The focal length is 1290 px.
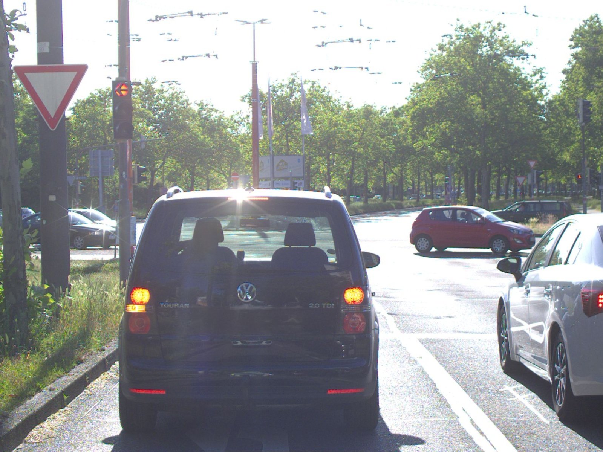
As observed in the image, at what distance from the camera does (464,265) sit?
33821mm

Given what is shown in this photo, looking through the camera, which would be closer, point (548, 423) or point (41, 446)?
point (41, 446)

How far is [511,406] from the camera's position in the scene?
9.84m

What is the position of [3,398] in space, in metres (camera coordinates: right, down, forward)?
(-2.09, 1.20, 9.02)

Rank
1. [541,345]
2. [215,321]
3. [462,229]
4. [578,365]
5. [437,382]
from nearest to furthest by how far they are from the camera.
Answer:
1. [215,321]
2. [578,365]
3. [541,345]
4. [437,382]
5. [462,229]

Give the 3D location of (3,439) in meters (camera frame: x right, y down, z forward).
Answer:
(-1.77, 1.27, 7.69)

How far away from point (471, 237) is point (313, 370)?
3306 centimetres

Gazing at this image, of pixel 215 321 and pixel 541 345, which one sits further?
pixel 541 345

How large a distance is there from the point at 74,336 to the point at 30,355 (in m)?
1.30

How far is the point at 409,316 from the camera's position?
18.0 meters

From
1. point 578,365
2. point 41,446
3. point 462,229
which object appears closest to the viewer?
point 41,446

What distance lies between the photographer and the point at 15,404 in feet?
29.5

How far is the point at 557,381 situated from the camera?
31.8ft

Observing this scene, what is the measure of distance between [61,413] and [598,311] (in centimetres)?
374

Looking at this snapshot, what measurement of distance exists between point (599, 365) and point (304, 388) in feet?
6.51

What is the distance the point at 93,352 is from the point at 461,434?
4446 millimetres

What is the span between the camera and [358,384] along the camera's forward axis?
7.98 metres

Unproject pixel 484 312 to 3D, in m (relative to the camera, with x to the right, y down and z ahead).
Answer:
(2.63, 1.24, 18.57)

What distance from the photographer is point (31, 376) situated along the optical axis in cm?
1024

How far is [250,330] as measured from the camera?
800cm

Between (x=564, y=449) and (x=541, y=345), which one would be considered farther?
(x=541, y=345)

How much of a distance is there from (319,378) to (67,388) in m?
2.81

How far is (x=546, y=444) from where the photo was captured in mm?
8252
